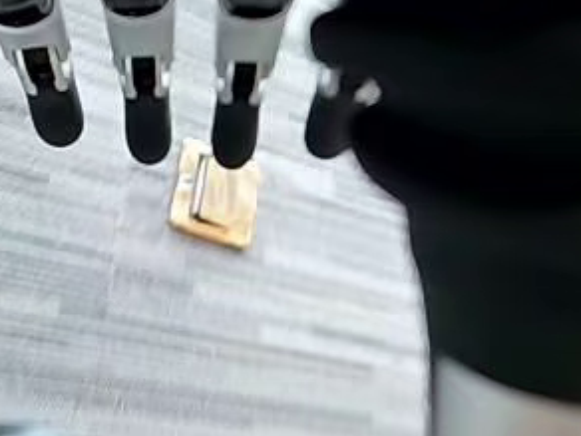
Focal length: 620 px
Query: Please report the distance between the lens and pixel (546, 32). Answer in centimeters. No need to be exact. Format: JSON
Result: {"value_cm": 5}
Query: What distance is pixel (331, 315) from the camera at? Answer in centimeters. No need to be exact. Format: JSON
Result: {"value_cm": 77}
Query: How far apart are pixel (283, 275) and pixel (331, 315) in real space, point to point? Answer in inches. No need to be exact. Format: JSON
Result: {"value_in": 3}
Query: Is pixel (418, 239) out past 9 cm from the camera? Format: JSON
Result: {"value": false}
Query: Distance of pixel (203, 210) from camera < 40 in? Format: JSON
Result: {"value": true}
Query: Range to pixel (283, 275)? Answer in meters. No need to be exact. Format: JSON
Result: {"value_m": 0.75}
